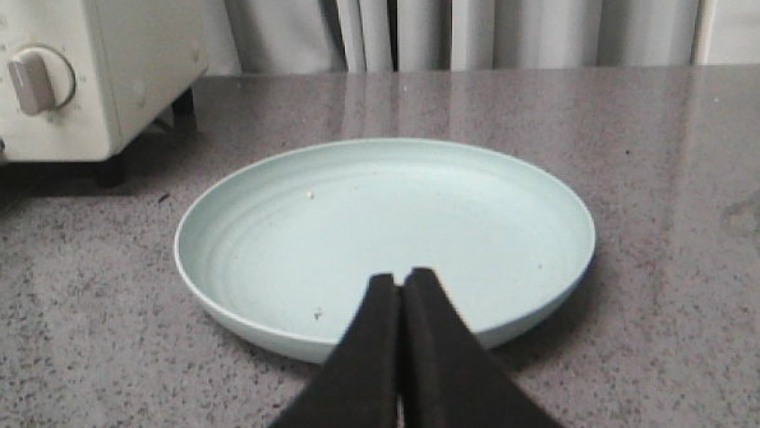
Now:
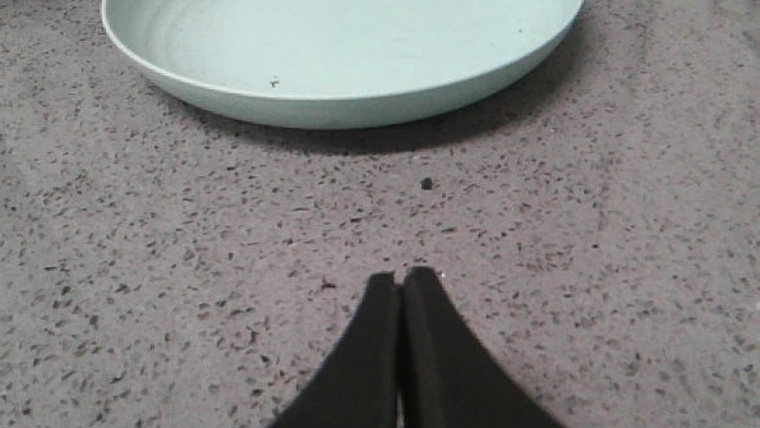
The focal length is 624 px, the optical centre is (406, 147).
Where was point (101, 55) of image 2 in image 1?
[165, 281]
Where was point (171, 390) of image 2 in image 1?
out of view
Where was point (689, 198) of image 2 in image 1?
out of view
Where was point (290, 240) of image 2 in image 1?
out of view
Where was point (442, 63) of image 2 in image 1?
[470, 298]
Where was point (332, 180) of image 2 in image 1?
hidden
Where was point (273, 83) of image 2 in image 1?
[317, 315]
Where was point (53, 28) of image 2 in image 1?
[123, 253]
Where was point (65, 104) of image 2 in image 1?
[131, 332]
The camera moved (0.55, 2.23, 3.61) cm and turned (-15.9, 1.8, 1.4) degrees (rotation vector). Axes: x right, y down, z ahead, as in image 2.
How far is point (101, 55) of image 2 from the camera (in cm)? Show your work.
In image 1: (165, 281)
Lens distortion: small
With the camera's turn undone = (165, 281) rotated by (15.9, -1.8, -1.4) degrees = (149, 112)
Shift in y = 112 − 55 = 57 px
Pixels from centre = 112 − 147 = -35 px
Depth = (focal length × move down − pixels from centre × move ahead) ÷ shift = (624 × 2.23 − (-35) × 3.61) ÷ 57 = (1391.52 − (-126.35)) ÷ 57 = 1517.87 ÷ 57 = 26.6 cm
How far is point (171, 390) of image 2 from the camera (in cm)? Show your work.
In image 1: out of view, so can't triangulate
Estimated depth ≈ 14.9 cm
